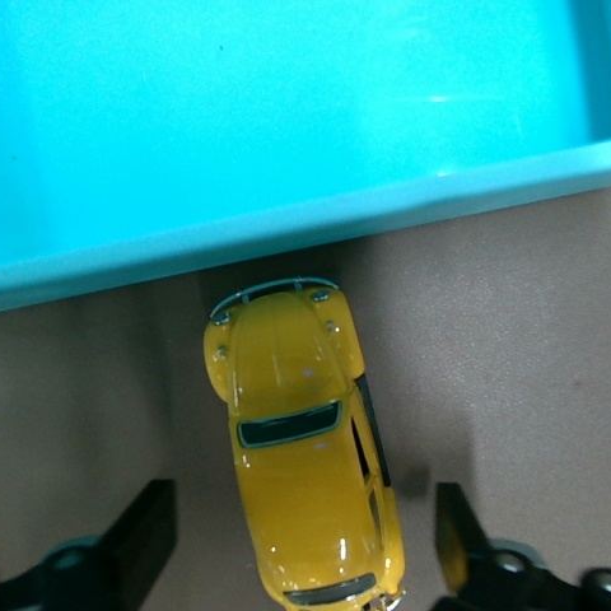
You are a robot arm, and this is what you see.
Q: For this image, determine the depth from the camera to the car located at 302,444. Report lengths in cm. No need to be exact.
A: It's roughly 13 cm from the lens.
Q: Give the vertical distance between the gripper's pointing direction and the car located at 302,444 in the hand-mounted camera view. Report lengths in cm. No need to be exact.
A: You need 3 cm up.
